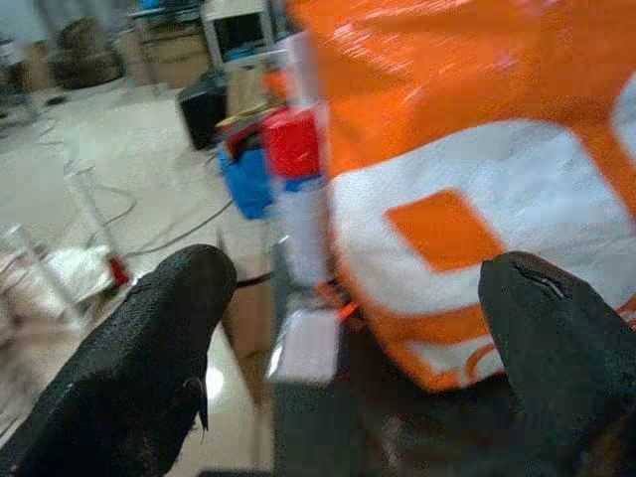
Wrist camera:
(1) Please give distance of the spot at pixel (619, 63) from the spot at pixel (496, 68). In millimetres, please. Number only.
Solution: 61
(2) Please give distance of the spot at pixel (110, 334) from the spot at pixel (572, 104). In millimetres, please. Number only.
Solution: 244
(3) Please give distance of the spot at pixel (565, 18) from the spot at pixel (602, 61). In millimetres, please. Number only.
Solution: 31
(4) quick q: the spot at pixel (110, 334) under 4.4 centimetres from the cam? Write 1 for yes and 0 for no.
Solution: 0
